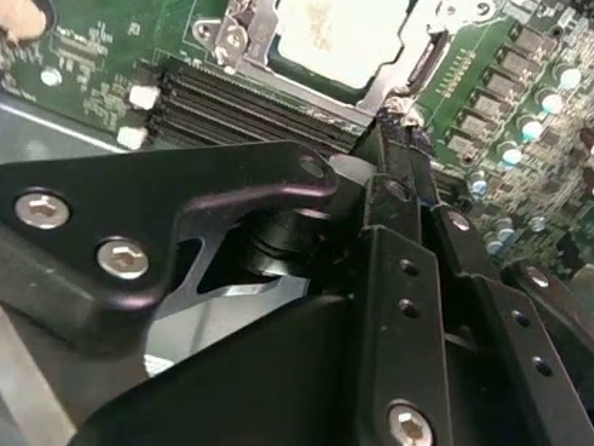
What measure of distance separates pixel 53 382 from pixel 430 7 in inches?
7.15

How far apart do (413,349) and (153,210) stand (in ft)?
0.133

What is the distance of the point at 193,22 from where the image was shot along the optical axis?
8.69 inches

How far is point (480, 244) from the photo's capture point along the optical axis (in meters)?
0.117

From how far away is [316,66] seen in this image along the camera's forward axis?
21.9 centimetres

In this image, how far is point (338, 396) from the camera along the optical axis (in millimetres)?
71

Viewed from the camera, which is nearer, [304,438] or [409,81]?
[304,438]

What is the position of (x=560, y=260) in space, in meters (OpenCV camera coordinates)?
(0.132, 0.019, 0.274)

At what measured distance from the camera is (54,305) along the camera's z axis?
69 mm

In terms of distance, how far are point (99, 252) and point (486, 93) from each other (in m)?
0.193

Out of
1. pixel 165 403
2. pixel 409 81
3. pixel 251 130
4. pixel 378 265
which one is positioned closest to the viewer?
pixel 165 403

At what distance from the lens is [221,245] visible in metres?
0.110

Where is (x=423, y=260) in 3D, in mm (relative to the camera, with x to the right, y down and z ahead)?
(22, 6, 95)

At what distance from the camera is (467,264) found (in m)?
0.106

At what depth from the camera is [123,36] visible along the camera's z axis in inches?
8.96

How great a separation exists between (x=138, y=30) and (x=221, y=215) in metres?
0.160

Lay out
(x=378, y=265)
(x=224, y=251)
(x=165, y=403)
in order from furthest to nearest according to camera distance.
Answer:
(x=224, y=251)
(x=378, y=265)
(x=165, y=403)

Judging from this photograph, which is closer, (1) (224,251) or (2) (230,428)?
(2) (230,428)

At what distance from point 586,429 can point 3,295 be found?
7.5cm

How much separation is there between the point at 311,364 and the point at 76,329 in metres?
0.029

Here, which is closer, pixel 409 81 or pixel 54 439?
pixel 54 439

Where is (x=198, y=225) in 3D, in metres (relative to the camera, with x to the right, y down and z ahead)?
(-0.015, 0.000, 0.090)

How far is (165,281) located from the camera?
7.3cm
